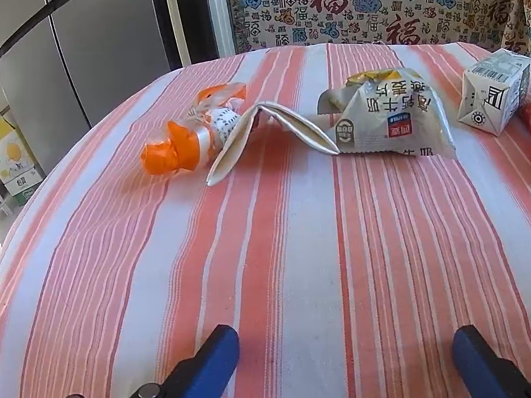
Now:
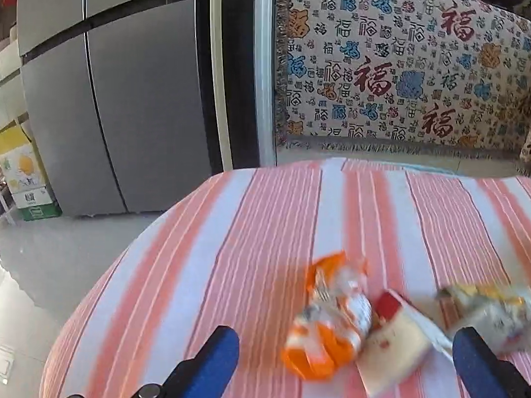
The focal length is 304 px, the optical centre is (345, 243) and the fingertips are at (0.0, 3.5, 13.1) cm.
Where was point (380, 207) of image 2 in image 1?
[290, 66]
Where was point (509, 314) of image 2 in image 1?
[382, 90]
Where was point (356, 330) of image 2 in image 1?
[208, 127]
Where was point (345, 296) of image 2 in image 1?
[209, 107]
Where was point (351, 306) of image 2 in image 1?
[210, 112]
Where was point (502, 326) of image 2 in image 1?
[376, 105]
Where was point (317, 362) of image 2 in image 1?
[157, 153]
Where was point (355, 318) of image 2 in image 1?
[211, 120]
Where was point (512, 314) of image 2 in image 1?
[386, 89]
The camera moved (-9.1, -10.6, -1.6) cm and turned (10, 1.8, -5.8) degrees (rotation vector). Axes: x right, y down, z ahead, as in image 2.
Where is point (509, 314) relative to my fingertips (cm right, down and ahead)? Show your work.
In image 1: (382, 90)
Lens distortion: too large to triangulate
Depth by eye: about 18.6 cm
Right of the camera: about 11.4 cm
Down from the camera: about 4.9 cm
Offset = (right, down, depth) - fingertips = (11.4, 4.9, 18.6) - (0.0, 3.5, 13.1) = (11.4, 1.4, 5.5) cm
Between the fingers? no
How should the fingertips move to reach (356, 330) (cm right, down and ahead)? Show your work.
In image 1: (208, 127)
Lens distortion: too large to triangulate
Depth by eye: about 18.6 cm
Right of the camera = (x - centre x) * depth / focal length = (356 - 345) * 18.6 / 304 = 0.7 cm
Down from the camera = (y - centre y) * depth / focal length = (330 - 243) * 18.6 / 304 = 5.3 cm
Offset = (right, down, depth) - fingertips = (0.7, 5.3, 18.6) - (0.0, 3.5, 13.1) = (0.7, 1.8, 5.5) cm
Between the fingers? no
